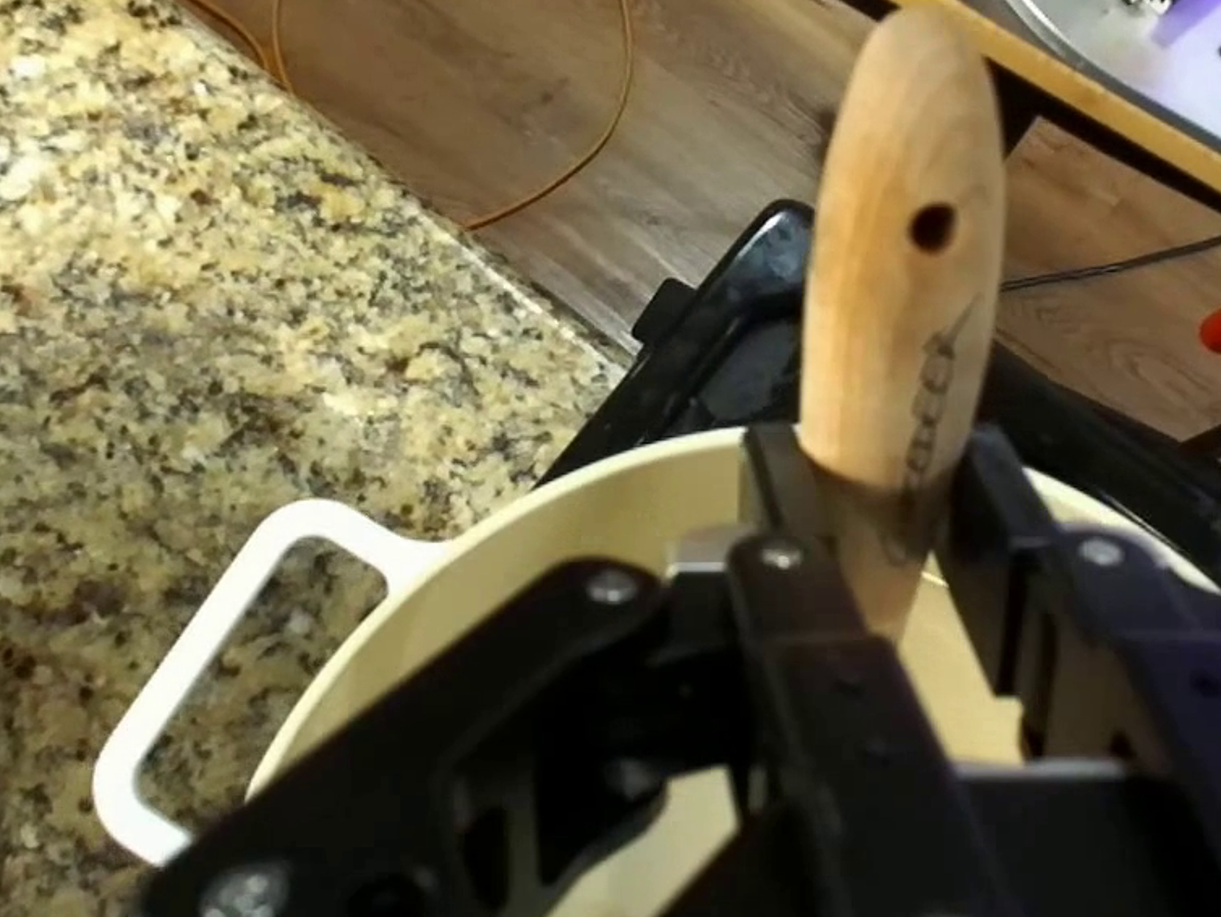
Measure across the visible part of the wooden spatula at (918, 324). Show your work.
Physical size ≈ 2.3 cm
Edge pixels: (803, 307), (992, 335)
Apparent size = √((992 - 803)² + (335 - 307)²) = 191 px
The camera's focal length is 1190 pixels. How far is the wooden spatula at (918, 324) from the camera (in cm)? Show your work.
Depth = focal length · physical size / apparent size = 1190 · 2.3 / 191 = 14.3 cm
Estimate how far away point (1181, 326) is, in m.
1.388
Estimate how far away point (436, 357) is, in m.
0.435
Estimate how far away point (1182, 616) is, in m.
0.115
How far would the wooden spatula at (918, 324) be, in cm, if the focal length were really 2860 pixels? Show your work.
Depth = focal length · physical size / apparent size = 2860 · 2.3 / 191 = 34.4 cm
